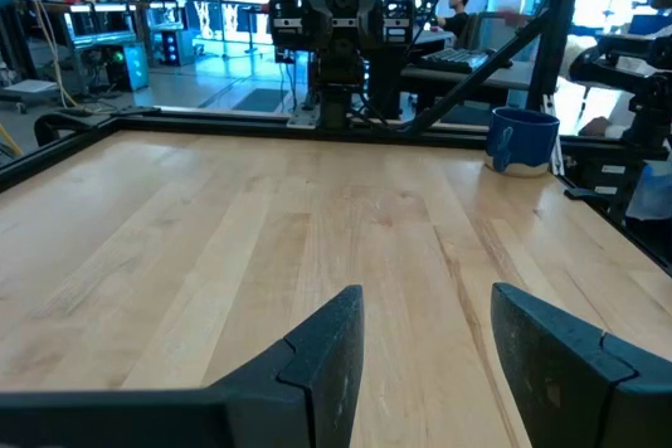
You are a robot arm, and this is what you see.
Input: From this photo, how wide is the blue cup @ (522, 135), in mm? No need to be exact. Just the number.
Output: 95
